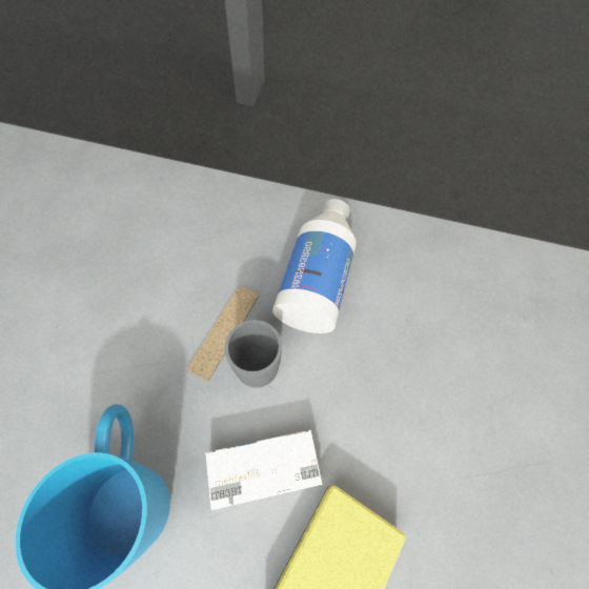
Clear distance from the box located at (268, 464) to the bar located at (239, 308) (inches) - 2.5 inches
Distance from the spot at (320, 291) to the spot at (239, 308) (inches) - 3.8 inches
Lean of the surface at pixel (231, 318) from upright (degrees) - 90°
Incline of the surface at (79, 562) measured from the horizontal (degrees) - 85°
